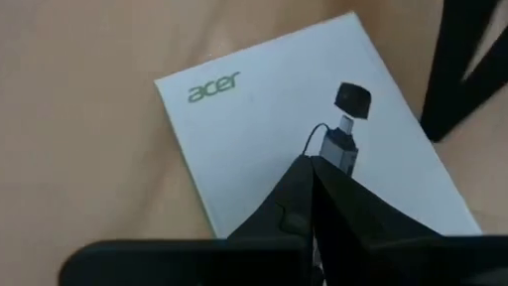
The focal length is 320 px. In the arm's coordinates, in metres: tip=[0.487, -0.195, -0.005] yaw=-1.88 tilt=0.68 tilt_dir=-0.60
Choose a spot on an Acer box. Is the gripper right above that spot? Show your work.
Acer box: pixel (285, 117)
Spot straight below the gripper: (307, 166)
Gap right in the picture ~ -0.012 m
Gap up in the picture ~ 0.013 m
Picture right, in the arm's axes = (cos(yaw), sin(yaw)) = (cos(-1.88), sin(-1.88)) = (-0.304, -0.953)
Picture up, in the arm's axes = (-sin(yaw), cos(yaw)) = (0.953, -0.304)
Move = gap right * picture right + gap up * picture up = -0.012 * (-0.304, -0.953) + 0.013 * (0.953, -0.304) = (0.016, 0.007) m
Goal = tip + move = (0.487, -0.195) + (0.016, 0.007) = (0.503, -0.188) m
Length of the move = sqrt(0.016**2 + 0.007**2) = 0.017 m
Lined up (within 0.02 m)? 0.017 < 0.02, so yes
